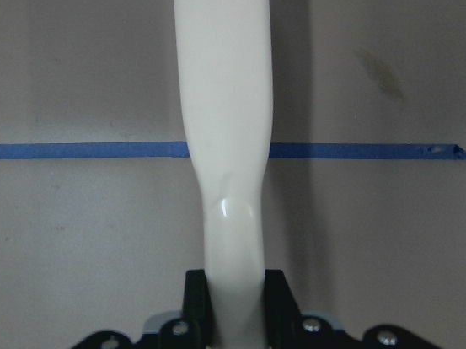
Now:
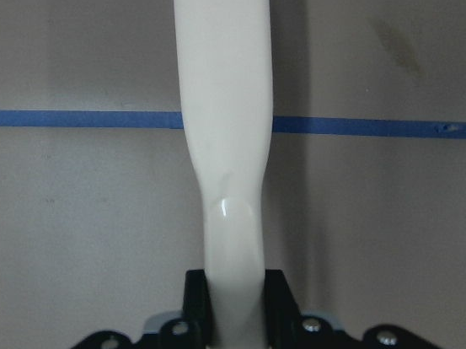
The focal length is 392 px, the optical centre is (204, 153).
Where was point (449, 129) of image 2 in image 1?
[433, 150]
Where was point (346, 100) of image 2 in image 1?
[337, 126]
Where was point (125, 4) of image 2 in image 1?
[127, 42]
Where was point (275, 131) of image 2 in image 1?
[271, 156]
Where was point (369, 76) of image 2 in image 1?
[357, 103]
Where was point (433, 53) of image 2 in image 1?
[416, 80]
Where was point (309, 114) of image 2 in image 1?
[305, 140]
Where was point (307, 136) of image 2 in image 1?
[302, 160]
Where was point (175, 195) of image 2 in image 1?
[179, 220]
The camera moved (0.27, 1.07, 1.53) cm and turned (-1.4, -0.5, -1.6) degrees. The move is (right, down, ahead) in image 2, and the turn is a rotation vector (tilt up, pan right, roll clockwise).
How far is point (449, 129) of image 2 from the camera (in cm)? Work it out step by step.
Same point in image 1: (433, 150)
Lens distortion: small
Without the rotation = (433, 150) rotated by (1.4, 0.5, 1.6) degrees = (438, 147)
Parallax in y = 147 - 129 = 18 px
Pixels from centre = 147 - 153 = -6 px
Depth = (focal length * move down - pixels from centre * move ahead) / parallax = (392 * 1.07 - (-6) * 1.53) / 18 = (419.44 - (-9.18)) / 18 = 428.62 / 18 = 23.8 cm
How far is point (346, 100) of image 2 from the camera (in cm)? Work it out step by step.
Same point in image 1: (337, 126)
Lens distortion: small
Without the rotation = (337, 126) rotated by (1.4, 0.5, 1.6) degrees = (342, 120)
Parallax in y = 120 - 100 = 20 px
Pixels from centre = 120 - 153 = -33 px
Depth = (focal length * move down - pixels from centre * move ahead) / parallax = (392 * 1.07 - (-33) * 1.53) / 20 = (419.44 - (-50.49)) / 20 = 469.93 / 20 = 23.5 cm
